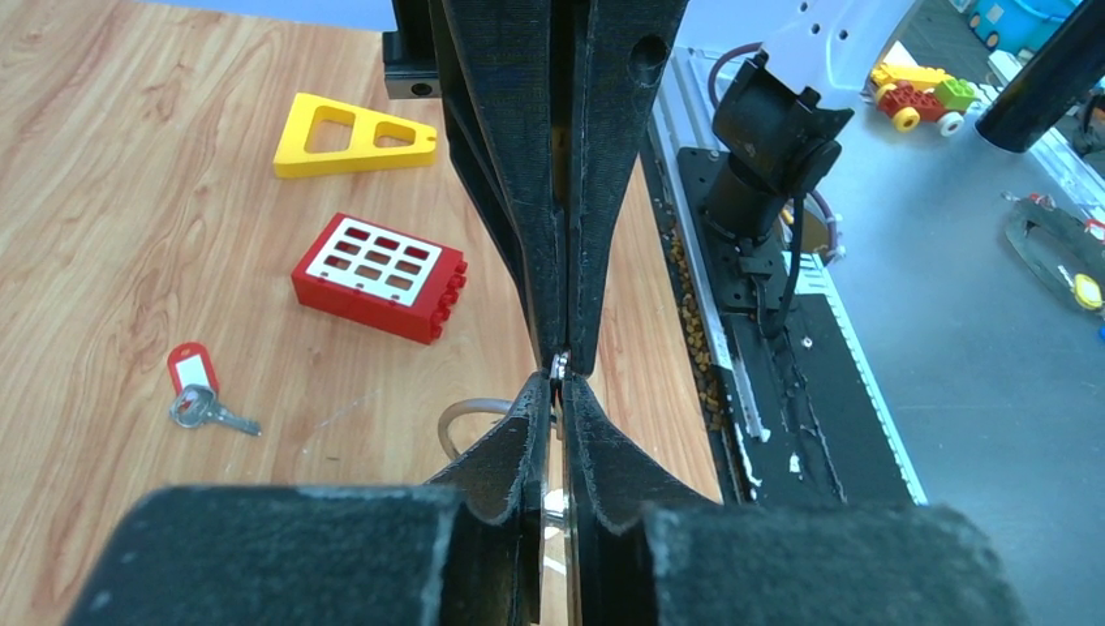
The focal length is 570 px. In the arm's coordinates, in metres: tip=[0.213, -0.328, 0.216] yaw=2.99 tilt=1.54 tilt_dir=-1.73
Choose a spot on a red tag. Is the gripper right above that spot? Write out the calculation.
Red tag: at (189, 359)
Spot straight below the gripper: (557, 384)
Offset right in the image ≈ -0.207 m
Offset up in the image ≈ 0.113 m
Image right, in the arm's axes = (cos(yaw), sin(yaw)) = (cos(2.99), sin(2.99)) = (-0.989, 0.151)
Image up, in the arm's axes = (-sin(yaw), cos(yaw)) = (-0.151, -0.989)
Move = offset right × image right + offset up × image up = -0.207 × (-0.989, 0.151) + 0.113 × (-0.151, -0.989) = (0.188, -0.143) m
Target = tip + move = (0.213, -0.328) + (0.188, -0.143) = (0.401, -0.471) m
Length of the move = √(0.188² + (-0.143)²) = 0.236 m
Lined up (within 0.02 m)? 0.236 ≥ 0.02, so no
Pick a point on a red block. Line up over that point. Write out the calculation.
Red block: at (378, 277)
Spot straight below the gripper: (557, 384)
Offset right in the image ≈ -0.100 m
Offset up in the image ≈ 0.173 m
Image right, in the arm's axes = (cos(yaw), sin(yaw)) = (cos(2.99), sin(2.99)) = (-0.989, 0.151)
Image up, in the arm's axes = (-sin(yaw), cos(yaw)) = (-0.151, -0.989)
Move = offset right × image right + offset up × image up = -0.100 × (-0.989, 0.151) + 0.173 × (-0.151, -0.989) = (0.073, -0.186) m
Target = tip + move = (0.213, -0.328) + (0.073, -0.186) = (0.286, -0.514) m
Length of the move = √(0.073² + (-0.186)²) = 0.200 m
Lined up already (within 0.02 m)? 0.200 ≥ 0.02, so no
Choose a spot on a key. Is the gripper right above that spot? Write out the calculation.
Key: at (197, 410)
Spot straight below the gripper: (557, 384)
Offset right in the image ≈ -0.189 m
Offset up in the image ≈ 0.078 m, ignoring height (the point only appears below the landing spot because of the viewpoint)
Image right, in the arm's axes = (cos(yaw), sin(yaw)) = (cos(2.99), sin(2.99)) = (-0.989, 0.151)
Image up, in the arm's axes = (-sin(yaw), cos(yaw)) = (-0.151, -0.989)
Move = offset right × image right + offset up × image up = -0.189 × (-0.989, 0.151) + 0.078 × (-0.151, -0.989) = (0.175, -0.106) m
Target = tip + move = (0.213, -0.328) + (0.175, -0.106) = (0.388, -0.434) m
Length of the move = √(0.175² + (-0.106)²) = 0.205 m
Lined up (within 0.02 m)? 0.205 ≥ 0.02, so no
